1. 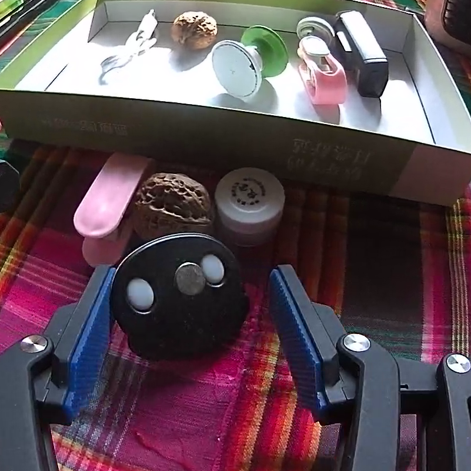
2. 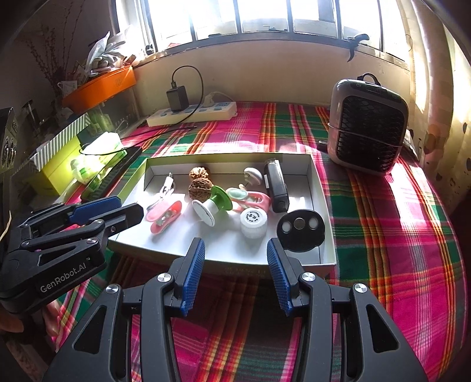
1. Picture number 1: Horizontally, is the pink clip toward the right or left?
right
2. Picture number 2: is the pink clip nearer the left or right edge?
left
